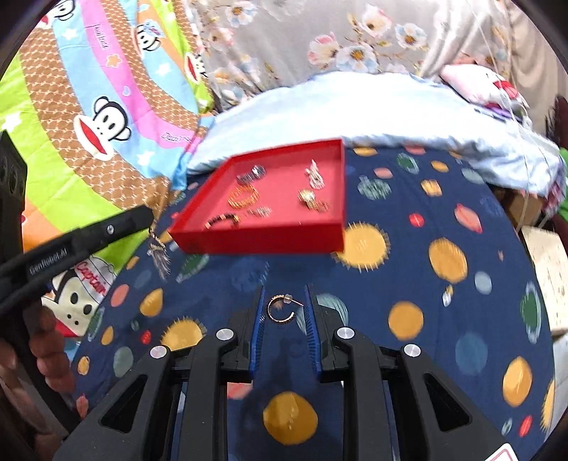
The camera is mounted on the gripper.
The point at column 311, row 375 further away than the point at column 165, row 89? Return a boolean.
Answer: false
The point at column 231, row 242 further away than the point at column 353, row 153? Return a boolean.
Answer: false
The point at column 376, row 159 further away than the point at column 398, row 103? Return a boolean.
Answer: false
